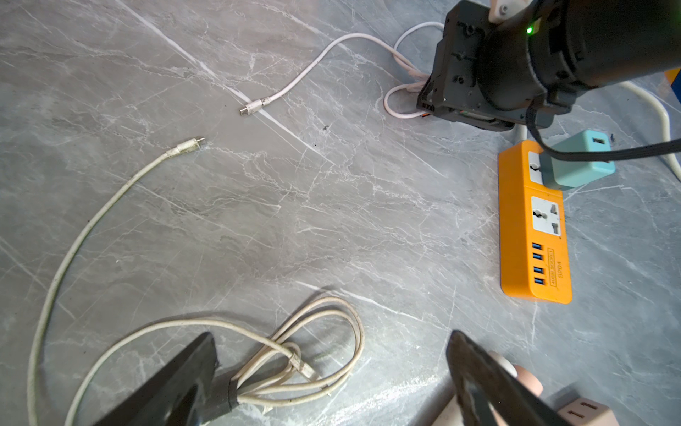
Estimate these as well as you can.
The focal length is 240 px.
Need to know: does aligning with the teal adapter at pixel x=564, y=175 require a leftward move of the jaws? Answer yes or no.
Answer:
no
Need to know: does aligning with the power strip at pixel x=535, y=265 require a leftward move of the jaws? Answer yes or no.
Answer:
no
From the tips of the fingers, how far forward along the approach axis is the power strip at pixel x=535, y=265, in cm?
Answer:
~11.9 cm
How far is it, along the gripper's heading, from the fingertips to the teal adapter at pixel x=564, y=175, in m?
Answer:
~0.161 m
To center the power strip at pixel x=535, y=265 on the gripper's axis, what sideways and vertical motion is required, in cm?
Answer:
right by 19.5 cm, then down by 6.1 cm
